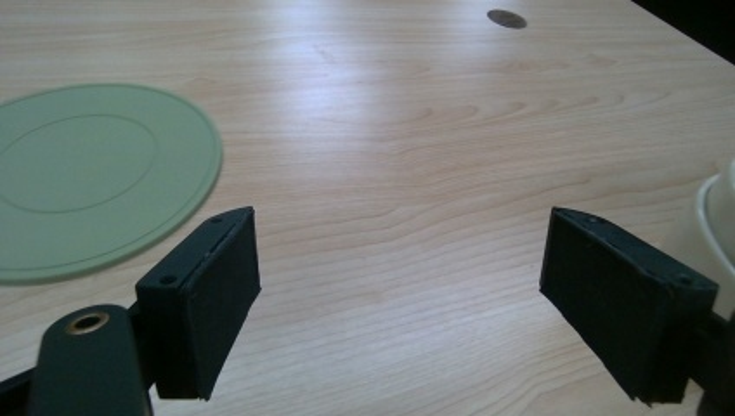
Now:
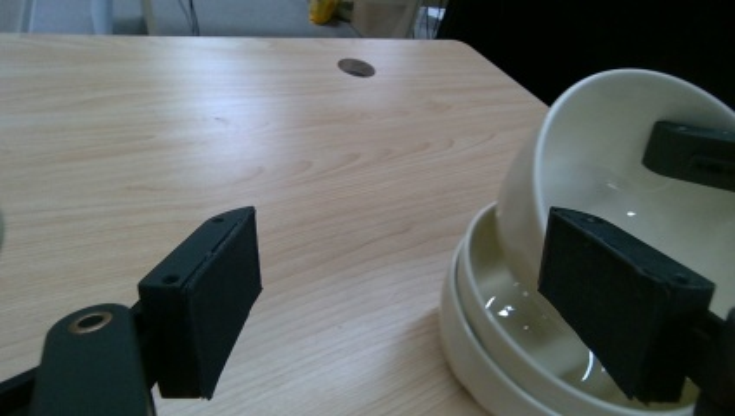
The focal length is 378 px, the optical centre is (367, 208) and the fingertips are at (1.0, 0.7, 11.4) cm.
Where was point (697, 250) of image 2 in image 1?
out of view
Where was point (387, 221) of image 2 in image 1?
[564, 170]
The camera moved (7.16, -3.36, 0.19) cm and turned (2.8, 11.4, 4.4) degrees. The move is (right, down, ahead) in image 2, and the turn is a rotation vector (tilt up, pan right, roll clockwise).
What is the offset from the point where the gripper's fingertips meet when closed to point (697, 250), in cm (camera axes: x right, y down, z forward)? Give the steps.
Same point in image 1: out of view, so can't triangulate
Depth ≈ 18.3 cm
Right of the camera ≈ 16.2 cm
Down from the camera ≈ 2.1 cm
Offset = (right, down, depth) − fingertips = (16.2, 2.1, 18.3) − (1.0, 0.7, 11.4) = (15.2, 1.4, 6.9) cm
If I closed now, would that point be between the fingertips? no
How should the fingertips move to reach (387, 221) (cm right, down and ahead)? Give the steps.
Same point in image 1: (564, 170)
Lens distortion: small
Without the rotation = (564, 170) rotated by (-2.8, -11.4, -4.4) degrees = (473, 180)
Shift in x = 473 − 387 = 86 px
Pixels from centre = 473 − 367 = 106 px
Depth = (focal length × move right − pixels from centre × move ahead) ÷ shift = (378 × 7.16 − 106 × 0.19) ÷ 86 = (2706.48 − 20.14) ÷ 86 = 2686.34 ÷ 86 = 31.2 cm
Right of the camera = (x − centre x) × depth ÷ focal length = (387 − 367) × 31.2 ÷ 378 = 1.7 cm
Down from the camera = (y − centre y) × depth ÷ focal length = (221 − 208) × 31.2 ÷ 378 = 1.1 cm
Offset = (right, down, depth) − fingertips = (1.7, 1.1, 31.2) − (1.0, 0.7, 11.4) = (0.7, 0.4, 19.8) cm
If I closed now, would that point be between the fingertips? no
